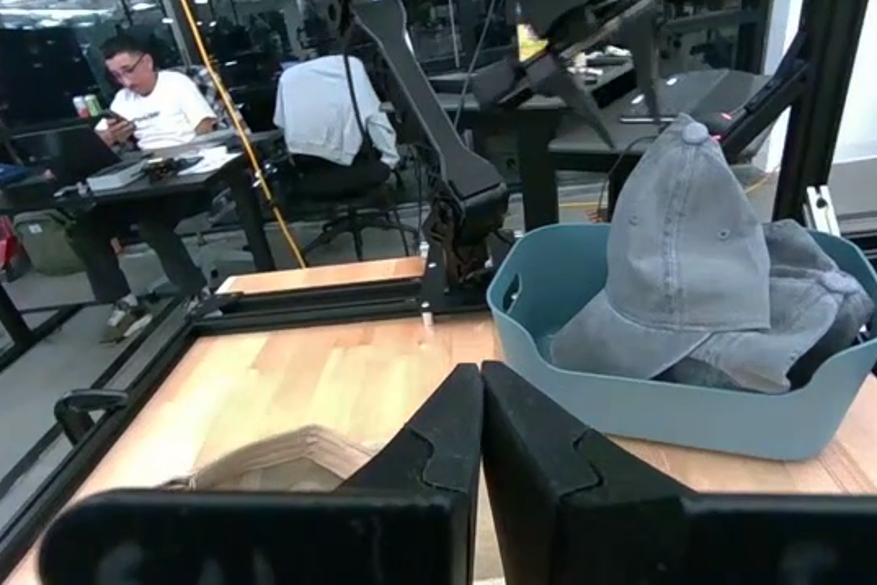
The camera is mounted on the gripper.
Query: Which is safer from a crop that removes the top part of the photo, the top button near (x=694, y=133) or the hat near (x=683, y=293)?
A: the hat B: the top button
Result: A
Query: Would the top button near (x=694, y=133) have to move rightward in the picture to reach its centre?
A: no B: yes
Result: A
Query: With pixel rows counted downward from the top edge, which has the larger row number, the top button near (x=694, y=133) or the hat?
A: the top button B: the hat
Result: B
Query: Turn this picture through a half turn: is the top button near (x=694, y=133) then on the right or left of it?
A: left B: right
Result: A
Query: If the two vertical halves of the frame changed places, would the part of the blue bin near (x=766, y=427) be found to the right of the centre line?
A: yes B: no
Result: B
